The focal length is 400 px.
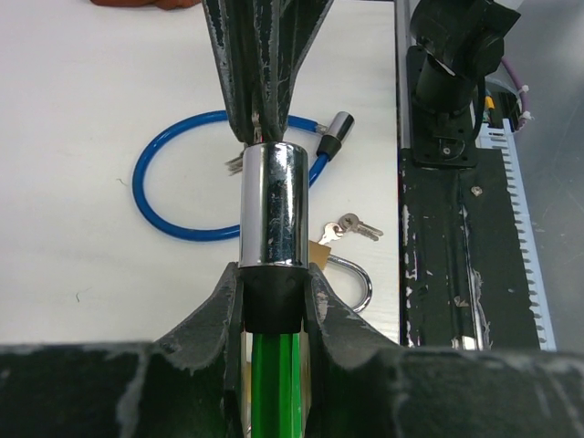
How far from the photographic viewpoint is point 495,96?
1.631 ft

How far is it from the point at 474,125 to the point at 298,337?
466 mm

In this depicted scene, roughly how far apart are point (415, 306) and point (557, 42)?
442mm

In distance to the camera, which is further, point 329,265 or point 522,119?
point 522,119

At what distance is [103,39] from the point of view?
22.48 inches

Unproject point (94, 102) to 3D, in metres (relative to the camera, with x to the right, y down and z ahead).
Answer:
(-0.259, -0.152, 0.507)

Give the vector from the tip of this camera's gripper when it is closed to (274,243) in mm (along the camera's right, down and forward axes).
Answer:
(1, -12, -33)

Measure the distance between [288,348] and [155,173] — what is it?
0.41m

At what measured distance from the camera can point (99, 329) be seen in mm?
360

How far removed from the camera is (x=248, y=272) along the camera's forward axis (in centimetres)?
11.6

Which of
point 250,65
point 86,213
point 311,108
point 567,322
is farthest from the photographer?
point 311,108

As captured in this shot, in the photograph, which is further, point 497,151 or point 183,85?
point 183,85

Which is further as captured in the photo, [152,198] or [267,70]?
[152,198]

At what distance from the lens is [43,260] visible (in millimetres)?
396

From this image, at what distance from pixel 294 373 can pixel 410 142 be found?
0.46 metres

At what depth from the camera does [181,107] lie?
1.635ft

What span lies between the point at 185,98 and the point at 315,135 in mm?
179

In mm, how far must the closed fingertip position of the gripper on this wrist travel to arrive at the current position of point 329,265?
245

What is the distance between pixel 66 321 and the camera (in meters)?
0.36

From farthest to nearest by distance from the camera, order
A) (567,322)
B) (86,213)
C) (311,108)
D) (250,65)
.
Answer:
1. (311,108)
2. (86,213)
3. (567,322)
4. (250,65)

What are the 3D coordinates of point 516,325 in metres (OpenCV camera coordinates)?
(0.200, 0.095, 0.355)

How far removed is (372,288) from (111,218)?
282mm

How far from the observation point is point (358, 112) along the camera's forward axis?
0.49 meters

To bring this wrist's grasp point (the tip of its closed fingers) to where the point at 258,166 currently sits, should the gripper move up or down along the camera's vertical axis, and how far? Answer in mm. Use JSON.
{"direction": "up", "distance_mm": 35}

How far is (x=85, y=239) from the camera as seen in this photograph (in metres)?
0.41

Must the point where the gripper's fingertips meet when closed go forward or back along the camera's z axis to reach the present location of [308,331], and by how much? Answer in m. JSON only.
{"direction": "back", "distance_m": 0.066}

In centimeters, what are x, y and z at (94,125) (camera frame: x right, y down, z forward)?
(-24.8, -11.8, 48.7)
